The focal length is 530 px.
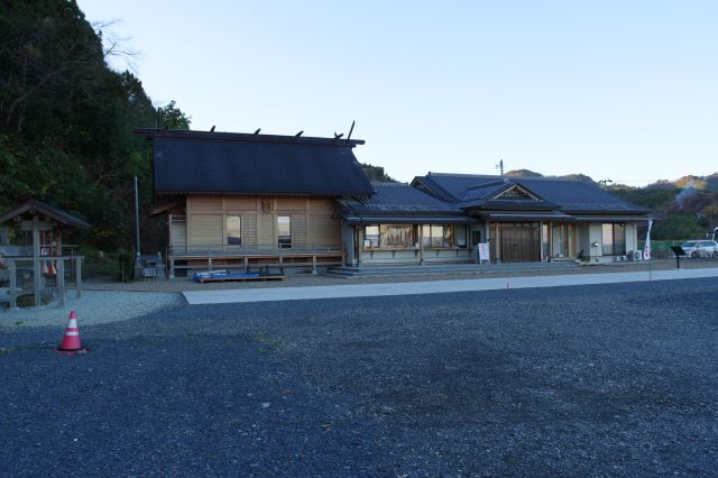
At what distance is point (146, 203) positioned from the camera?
125 feet

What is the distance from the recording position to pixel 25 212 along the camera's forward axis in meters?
13.2

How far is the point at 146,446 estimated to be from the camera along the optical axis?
159 inches

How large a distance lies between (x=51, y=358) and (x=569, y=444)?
6518mm

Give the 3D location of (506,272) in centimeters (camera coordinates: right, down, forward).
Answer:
(690, 155, 2486)

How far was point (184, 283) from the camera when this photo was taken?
21.3m

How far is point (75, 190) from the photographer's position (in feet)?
96.4

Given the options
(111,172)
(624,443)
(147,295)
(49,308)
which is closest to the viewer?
(624,443)

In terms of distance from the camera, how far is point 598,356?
710cm

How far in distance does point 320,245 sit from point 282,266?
2590mm

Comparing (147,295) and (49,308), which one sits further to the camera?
(147,295)

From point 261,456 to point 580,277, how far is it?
19748 mm

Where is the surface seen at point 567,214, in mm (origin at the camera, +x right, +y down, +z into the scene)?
(11666, -1352, 29781)

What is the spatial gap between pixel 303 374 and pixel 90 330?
5.31 meters

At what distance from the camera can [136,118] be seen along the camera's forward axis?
128ft

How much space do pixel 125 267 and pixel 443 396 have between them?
19.5 meters

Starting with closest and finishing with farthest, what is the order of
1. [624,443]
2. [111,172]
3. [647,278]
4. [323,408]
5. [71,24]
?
[624,443] < [323,408] < [647,278] < [71,24] < [111,172]

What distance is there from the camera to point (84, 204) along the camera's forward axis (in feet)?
100

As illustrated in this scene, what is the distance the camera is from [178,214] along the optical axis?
24.7 meters

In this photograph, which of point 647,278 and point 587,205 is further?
point 587,205

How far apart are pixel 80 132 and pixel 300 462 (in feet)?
114

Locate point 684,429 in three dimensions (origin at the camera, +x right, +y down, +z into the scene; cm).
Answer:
(270, 157, 439)

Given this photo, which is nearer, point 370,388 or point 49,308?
point 370,388
